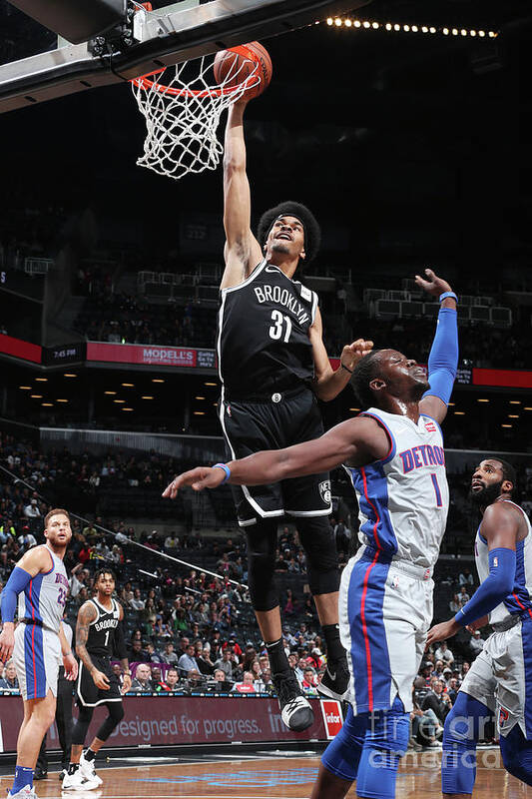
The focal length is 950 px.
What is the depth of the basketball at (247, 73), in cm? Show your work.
Edges: (213, 71), (272, 71)
True size ≈ 28.7 cm
Size in the image = 272 − 213 = 59 px
Distance from the camera = focal length × true size / size in the image = 950 × 28.7 / 59 = 462.1 cm
